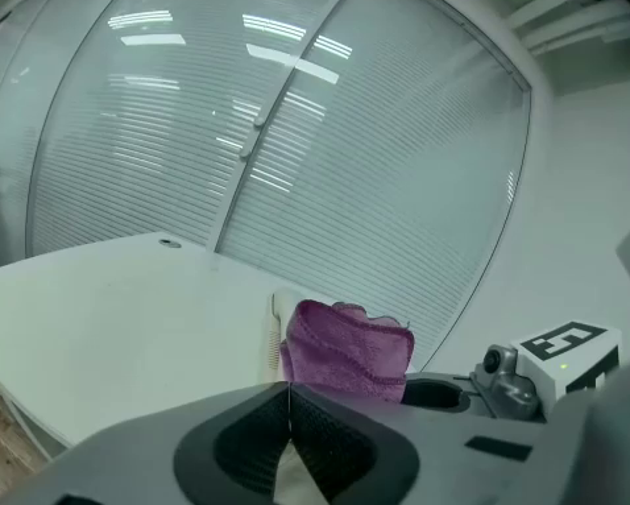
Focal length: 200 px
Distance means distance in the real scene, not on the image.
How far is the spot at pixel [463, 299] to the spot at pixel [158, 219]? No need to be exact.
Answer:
129 cm
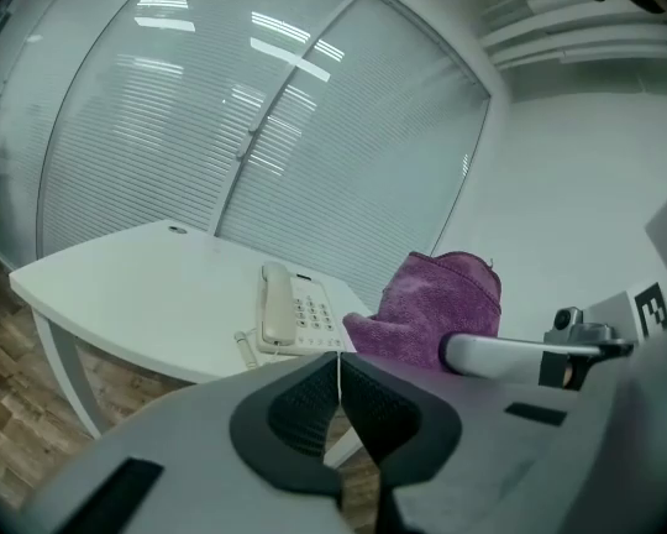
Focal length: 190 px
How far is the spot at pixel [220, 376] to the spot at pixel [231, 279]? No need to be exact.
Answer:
28 cm
